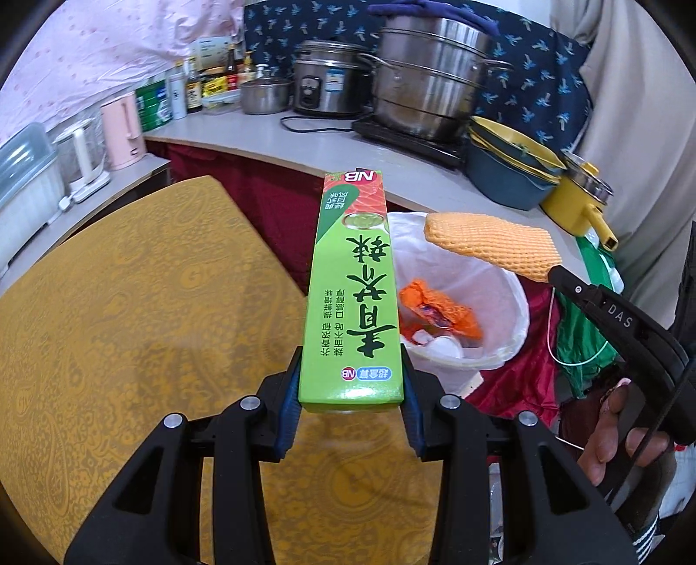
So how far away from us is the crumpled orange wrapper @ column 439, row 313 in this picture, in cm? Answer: Depth: 42.2 centimeters.
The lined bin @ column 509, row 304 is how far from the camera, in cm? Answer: Approximately 33.9 centimeters.
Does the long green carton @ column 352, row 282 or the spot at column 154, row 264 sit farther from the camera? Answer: The spot at column 154, row 264 lies farther out.
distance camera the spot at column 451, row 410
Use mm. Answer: It's about 68 millimeters away.
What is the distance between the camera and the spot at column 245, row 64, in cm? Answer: 77.5 centimeters or so.
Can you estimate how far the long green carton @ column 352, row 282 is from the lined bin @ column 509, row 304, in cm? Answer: Best guess: 32.4 centimeters.
